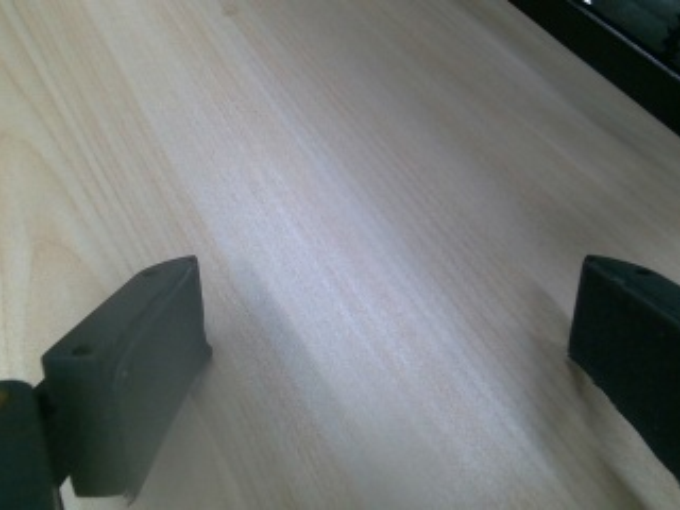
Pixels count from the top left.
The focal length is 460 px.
1. Seen from the camera, which is farther off, the spot at (457, 309) or the spot at (602, 52)?
spot at (602, 52)
2. The spot at (562, 194) is how far from the camera? Measure in m. Number only.
0.120
3. For the spot at (659, 37) and the spot at (177, 470), how much farther from the camera is the first? Measure in m. Number only.
0.038
